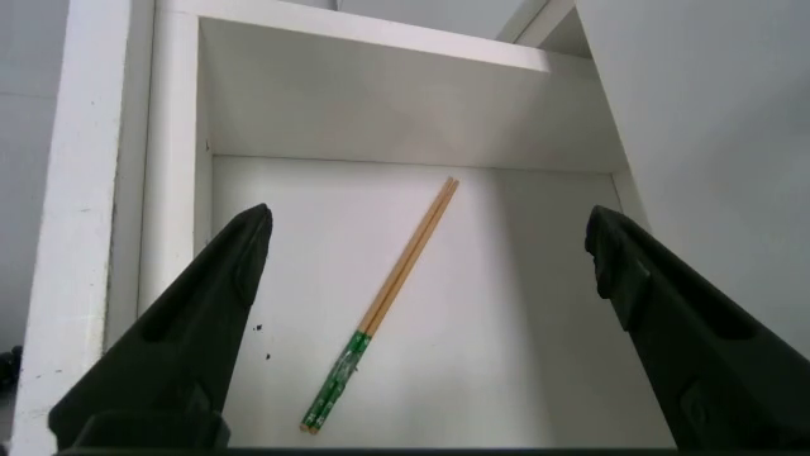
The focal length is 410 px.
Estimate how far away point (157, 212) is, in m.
0.16
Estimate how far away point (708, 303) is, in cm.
8.1
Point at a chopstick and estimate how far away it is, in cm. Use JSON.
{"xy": [347, 361], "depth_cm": 28.9}
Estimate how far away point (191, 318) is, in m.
0.08
